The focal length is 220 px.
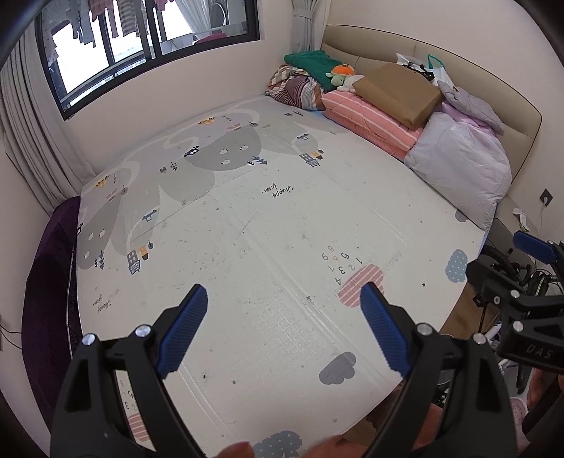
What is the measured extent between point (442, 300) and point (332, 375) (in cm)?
40.3

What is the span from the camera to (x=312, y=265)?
2.015 feet

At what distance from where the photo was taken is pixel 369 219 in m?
0.702

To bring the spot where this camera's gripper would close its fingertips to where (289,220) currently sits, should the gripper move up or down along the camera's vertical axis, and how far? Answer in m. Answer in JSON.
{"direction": "up", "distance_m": 0.061}

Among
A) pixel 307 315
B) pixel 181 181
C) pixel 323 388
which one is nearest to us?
pixel 323 388

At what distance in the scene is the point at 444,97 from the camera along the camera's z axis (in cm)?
64.0

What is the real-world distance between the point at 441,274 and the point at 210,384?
75.5 centimetres

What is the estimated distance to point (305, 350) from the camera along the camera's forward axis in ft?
1.550

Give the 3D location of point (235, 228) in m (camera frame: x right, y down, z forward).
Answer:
(-0.157, -0.002, 0.695)

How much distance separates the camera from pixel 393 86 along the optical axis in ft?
2.572

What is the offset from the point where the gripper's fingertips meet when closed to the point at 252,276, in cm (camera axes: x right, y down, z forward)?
(-8.7, 10.1, 46.7)

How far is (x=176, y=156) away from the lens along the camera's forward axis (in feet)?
3.287

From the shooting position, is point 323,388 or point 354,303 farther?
point 354,303

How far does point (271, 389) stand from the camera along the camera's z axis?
41.4cm

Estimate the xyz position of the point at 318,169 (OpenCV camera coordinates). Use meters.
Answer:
(0.143, -0.241, 0.853)

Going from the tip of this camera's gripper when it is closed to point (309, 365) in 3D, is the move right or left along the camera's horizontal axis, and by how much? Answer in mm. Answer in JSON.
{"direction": "right", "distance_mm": 63}

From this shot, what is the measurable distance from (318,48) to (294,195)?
58.61 inches

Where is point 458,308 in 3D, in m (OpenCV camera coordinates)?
(1.075, 0.490, 0.938)

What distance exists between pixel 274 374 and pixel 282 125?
1140 mm

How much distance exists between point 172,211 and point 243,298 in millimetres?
449

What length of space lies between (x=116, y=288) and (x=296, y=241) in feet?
2.132

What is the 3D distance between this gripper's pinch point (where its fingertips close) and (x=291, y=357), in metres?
0.436

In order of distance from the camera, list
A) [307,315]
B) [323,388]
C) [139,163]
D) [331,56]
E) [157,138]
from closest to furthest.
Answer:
[323,388], [307,315], [139,163], [157,138], [331,56]

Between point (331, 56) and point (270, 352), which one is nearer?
point (270, 352)

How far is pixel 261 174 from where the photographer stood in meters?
0.841

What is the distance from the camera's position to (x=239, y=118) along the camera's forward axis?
120.1 centimetres

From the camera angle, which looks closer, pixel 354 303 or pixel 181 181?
pixel 354 303
